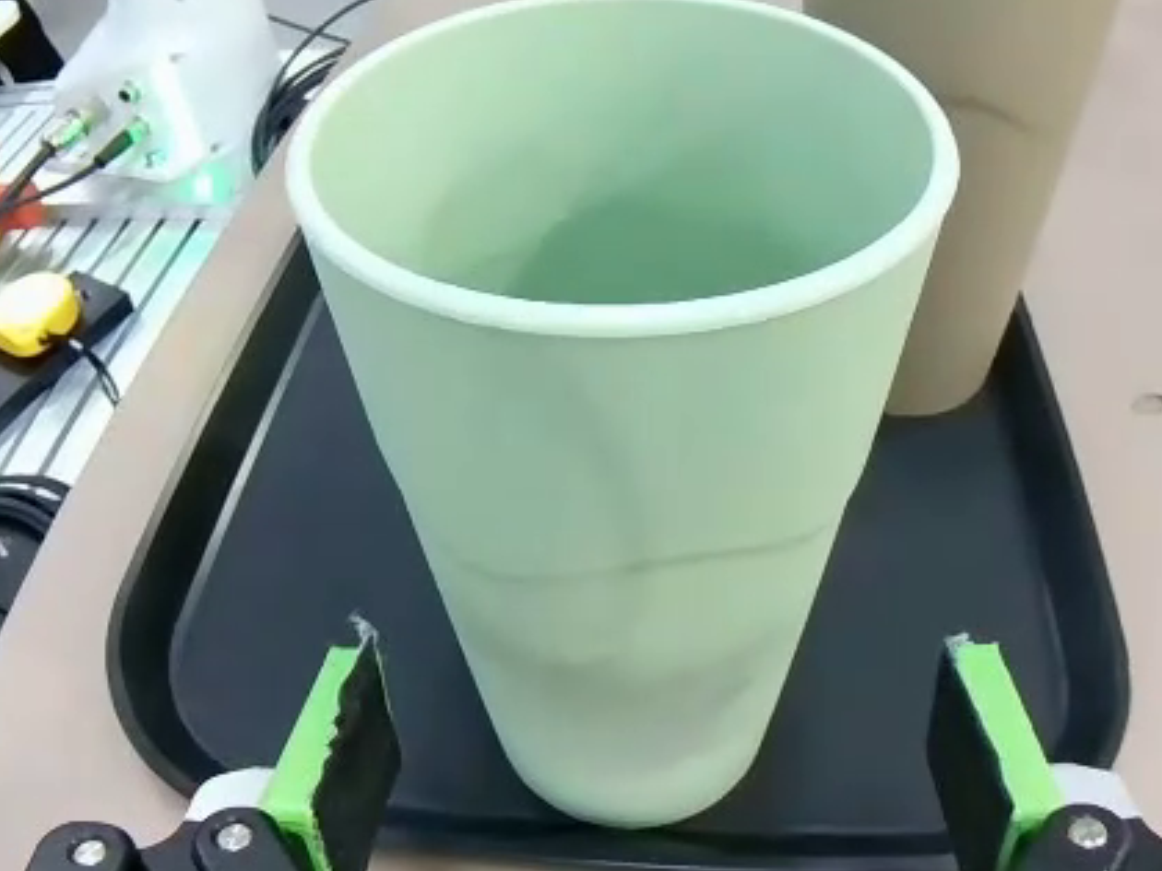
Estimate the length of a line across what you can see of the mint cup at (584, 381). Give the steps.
Physical size ≈ 7.4 cm
Edges: (325, 295), (858, 473)
Size in pixels = sqrt((858 - 325)^2 + (473 - 295)^2) = 562 px
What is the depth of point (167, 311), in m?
0.575
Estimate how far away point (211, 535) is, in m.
0.273
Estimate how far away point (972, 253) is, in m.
0.258
